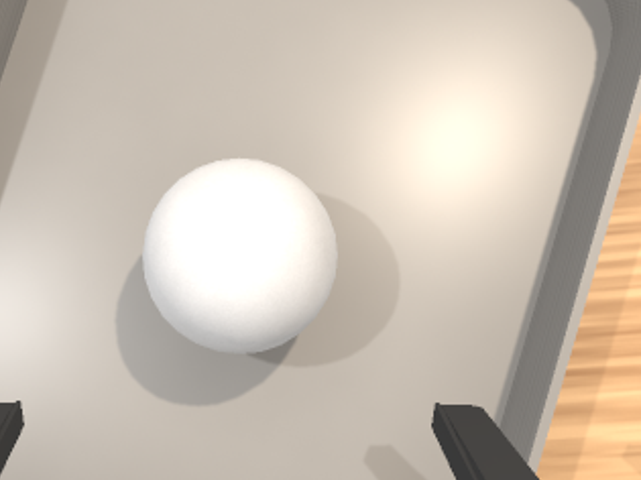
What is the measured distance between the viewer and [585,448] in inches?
9.62

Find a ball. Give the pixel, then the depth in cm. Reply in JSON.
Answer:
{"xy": [239, 255], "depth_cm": 18.6}

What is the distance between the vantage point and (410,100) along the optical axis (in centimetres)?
26.1

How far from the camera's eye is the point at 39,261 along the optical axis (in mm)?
242

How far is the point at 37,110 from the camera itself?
0.831 feet

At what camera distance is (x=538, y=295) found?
0.821 ft

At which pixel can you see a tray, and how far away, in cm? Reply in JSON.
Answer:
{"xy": [314, 60], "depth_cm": 26.2}

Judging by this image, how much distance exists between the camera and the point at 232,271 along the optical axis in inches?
7.33
